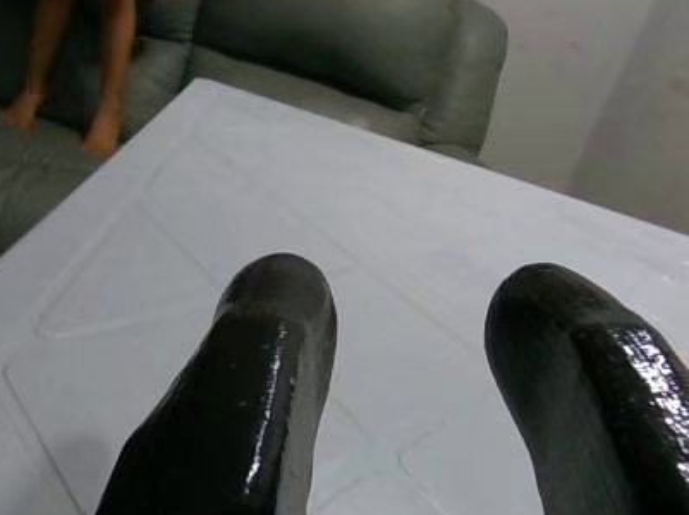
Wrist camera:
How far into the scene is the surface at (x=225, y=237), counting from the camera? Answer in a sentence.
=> I'd estimate 41.1 centimeters.
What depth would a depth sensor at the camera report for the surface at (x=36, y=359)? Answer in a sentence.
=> The surface at (x=36, y=359) sits about 25.8 centimeters away.
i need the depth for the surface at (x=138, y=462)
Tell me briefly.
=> Somewhere near 6.4 centimeters.
